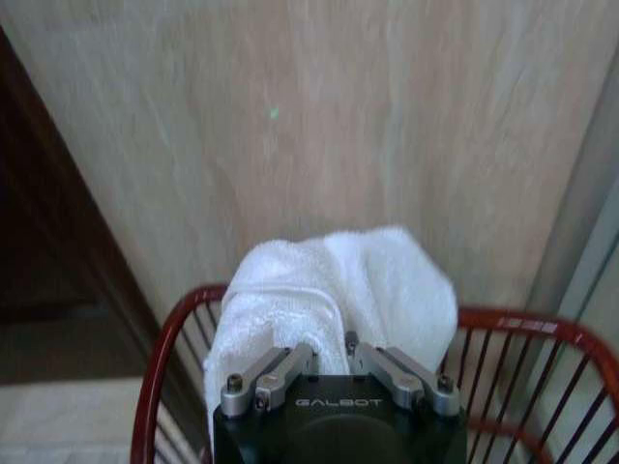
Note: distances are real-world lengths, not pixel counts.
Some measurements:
Input: what is distance between point <364, 115> and point <467, 273>
Round it.
Output: Approximately 6 inches.
Input: How far into the scene is point <172, 185>, counting from the camera? Round it.
Output: Approximately 11 inches.
Input: At what distance from the camera does point <364, 115> appear? Round it.
Output: Approximately 9 inches.
Input: From this vantage point, how far off is point <552, 23>? Round it.
Output: Approximately 8 inches.
Input: What's the length of the vector from point <67, 358> to point <172, 185>? Round it.
Output: Approximately 22 inches.
